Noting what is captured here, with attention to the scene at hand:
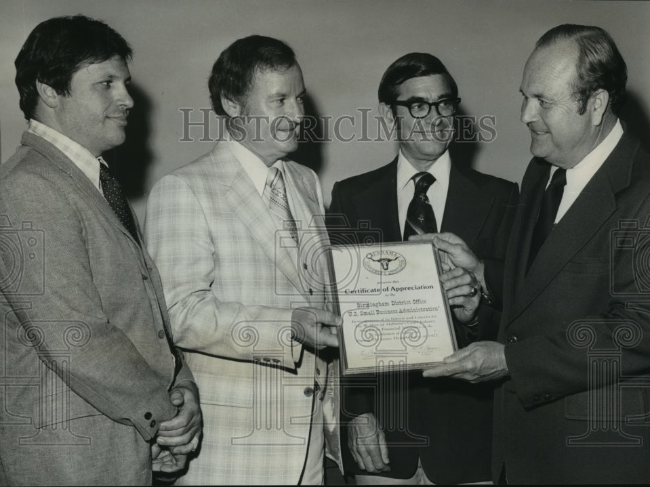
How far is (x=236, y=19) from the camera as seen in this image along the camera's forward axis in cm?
292

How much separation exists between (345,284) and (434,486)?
85cm

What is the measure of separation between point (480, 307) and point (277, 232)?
829mm

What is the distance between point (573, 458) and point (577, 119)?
111cm

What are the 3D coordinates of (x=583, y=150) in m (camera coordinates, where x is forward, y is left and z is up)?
(2.19, -0.88, 0.32)

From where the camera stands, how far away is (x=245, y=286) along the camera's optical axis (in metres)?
2.17

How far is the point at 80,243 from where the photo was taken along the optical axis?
1806 mm

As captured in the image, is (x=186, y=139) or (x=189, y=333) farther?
(x=186, y=139)

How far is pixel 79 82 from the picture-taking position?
6.59 ft

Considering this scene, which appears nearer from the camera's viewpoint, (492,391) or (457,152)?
(492,391)

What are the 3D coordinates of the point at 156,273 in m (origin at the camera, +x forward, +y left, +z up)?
(2.09, 0.55, -0.10)

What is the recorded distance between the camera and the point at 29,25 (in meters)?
2.67

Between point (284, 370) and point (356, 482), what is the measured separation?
1.97ft

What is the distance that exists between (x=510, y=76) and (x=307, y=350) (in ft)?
5.91

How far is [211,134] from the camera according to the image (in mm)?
2970

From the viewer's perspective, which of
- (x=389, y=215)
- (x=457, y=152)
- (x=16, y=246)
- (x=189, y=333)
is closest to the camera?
(x=16, y=246)

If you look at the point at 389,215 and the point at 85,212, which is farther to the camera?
the point at 389,215

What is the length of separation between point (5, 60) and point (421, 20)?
1.86 meters

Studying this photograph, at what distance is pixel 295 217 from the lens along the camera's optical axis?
2.36 metres

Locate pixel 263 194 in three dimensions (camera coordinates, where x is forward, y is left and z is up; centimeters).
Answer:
(228, 22, 18)

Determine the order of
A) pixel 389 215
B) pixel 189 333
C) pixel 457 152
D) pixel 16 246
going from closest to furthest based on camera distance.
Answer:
1. pixel 16 246
2. pixel 189 333
3. pixel 389 215
4. pixel 457 152

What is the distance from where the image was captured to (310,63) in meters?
3.00

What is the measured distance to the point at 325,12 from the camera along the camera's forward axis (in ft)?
9.80
